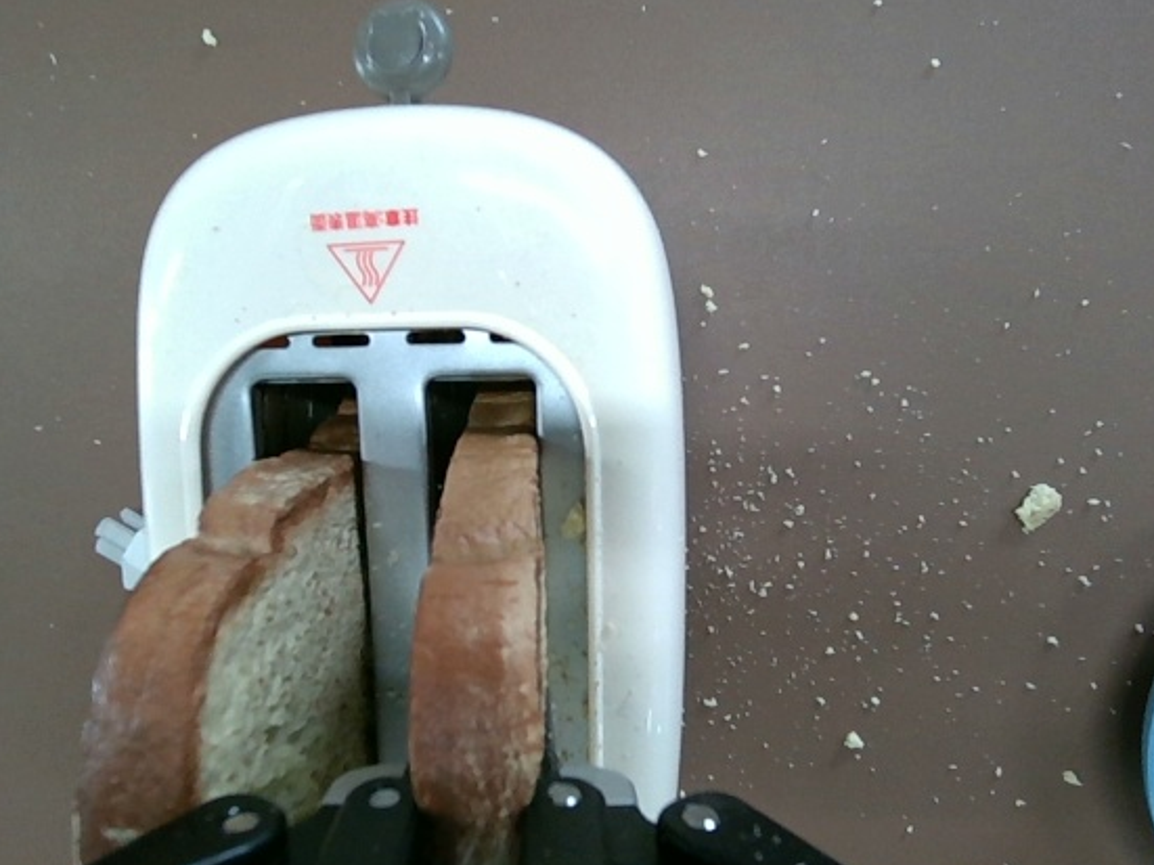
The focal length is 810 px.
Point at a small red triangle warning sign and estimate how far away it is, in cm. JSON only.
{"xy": [365, 260], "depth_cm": 17.7}
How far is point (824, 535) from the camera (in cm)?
33.3
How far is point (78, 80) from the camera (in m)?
0.344
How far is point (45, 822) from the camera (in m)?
0.387
